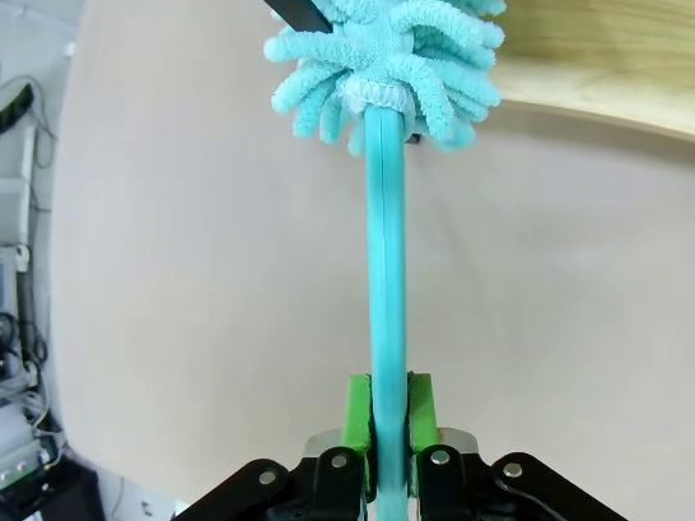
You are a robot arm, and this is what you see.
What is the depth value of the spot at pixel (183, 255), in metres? approx. 0.413 m
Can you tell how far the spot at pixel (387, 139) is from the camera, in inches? approx. 4.6 in
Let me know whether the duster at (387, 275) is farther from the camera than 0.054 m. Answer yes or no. yes
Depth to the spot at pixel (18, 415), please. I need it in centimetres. approx. 161.3 cm
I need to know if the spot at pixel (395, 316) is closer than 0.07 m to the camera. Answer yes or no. no
